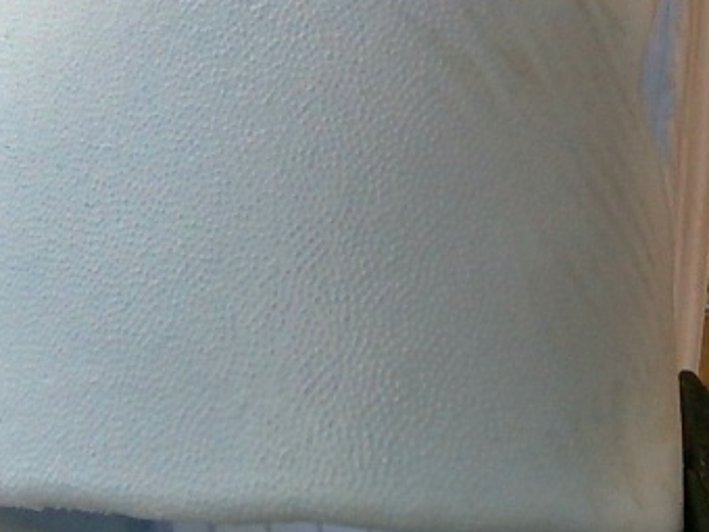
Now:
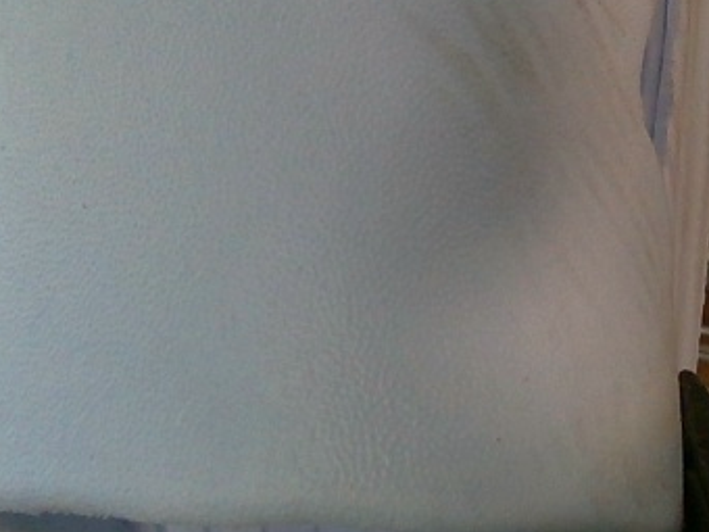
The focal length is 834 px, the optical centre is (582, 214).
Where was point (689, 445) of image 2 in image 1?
on the gripper
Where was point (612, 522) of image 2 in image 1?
moved
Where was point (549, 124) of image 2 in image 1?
moved
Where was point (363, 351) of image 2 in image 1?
moved
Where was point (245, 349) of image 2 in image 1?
moved
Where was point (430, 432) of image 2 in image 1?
moved
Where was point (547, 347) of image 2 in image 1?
moved
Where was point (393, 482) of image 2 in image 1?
moved
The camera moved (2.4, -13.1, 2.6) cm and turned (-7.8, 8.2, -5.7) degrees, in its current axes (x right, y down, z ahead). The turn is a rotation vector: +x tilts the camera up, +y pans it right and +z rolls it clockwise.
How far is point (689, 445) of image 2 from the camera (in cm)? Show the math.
Match in image 1: it moves with the camera, so can't triangulate
Estimated depth ≈ 7.9 cm
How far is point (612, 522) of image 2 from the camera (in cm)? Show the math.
Match in image 1: it moved, so can't triangulate
Estimated depth ≈ 7.0 cm
